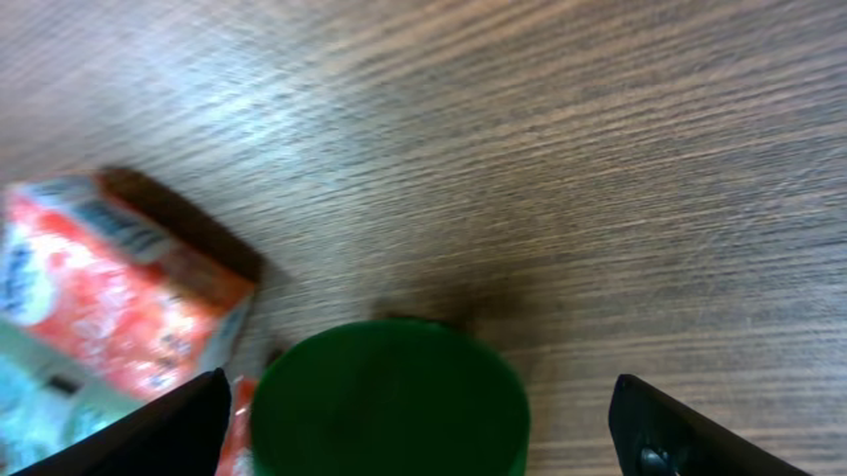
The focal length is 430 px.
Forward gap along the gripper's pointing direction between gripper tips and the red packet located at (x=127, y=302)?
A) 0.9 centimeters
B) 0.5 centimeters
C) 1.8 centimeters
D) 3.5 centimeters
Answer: D
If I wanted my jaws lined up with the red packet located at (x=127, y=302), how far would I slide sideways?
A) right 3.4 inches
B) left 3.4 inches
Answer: B
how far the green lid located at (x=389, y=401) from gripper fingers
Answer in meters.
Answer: 0.007 meters
